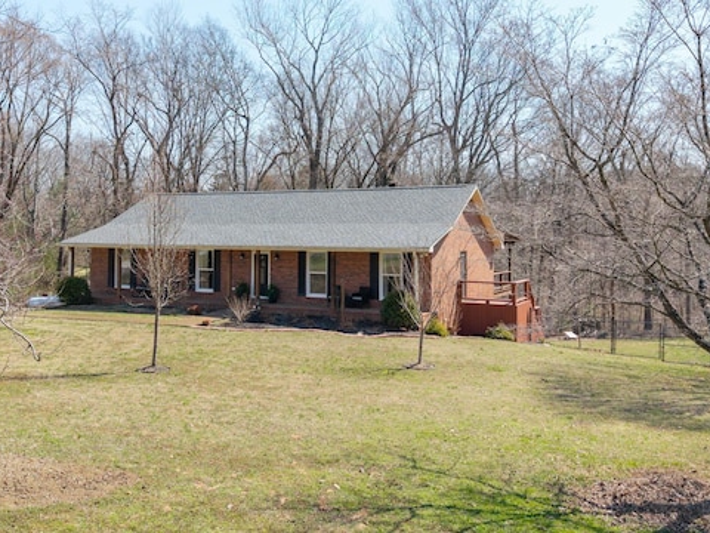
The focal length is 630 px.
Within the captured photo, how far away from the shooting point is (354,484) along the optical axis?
21.7 feet

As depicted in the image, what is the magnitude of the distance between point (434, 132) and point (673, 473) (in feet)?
106

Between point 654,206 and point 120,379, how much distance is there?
9417 millimetres

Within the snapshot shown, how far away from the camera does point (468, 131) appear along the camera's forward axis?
37.9m

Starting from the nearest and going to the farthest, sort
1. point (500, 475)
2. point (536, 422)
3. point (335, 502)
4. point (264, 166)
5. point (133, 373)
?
point (335, 502)
point (500, 475)
point (536, 422)
point (133, 373)
point (264, 166)

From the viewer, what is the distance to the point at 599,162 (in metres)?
7.03

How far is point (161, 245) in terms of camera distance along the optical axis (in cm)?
1242

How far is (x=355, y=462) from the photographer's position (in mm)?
7378

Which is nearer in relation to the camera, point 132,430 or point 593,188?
point 593,188

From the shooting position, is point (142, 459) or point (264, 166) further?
point (264, 166)

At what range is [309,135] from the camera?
3937 cm

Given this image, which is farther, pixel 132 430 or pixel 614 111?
pixel 132 430

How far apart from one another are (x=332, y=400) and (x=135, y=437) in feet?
11.7

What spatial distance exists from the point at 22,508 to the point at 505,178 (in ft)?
116

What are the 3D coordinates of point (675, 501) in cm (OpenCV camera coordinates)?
(321, 236, 651)

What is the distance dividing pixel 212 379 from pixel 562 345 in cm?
1443

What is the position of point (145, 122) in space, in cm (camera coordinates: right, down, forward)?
(-1287, -887, 3784)

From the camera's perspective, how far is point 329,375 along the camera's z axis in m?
12.7

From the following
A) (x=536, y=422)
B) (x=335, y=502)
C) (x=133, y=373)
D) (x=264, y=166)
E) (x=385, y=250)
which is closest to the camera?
(x=335, y=502)

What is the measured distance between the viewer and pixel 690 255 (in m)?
6.65

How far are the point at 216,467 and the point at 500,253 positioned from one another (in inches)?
902

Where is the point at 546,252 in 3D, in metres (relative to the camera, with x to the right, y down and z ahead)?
(2.28, -0.17, 7.64)

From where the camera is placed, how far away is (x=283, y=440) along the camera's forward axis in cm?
818
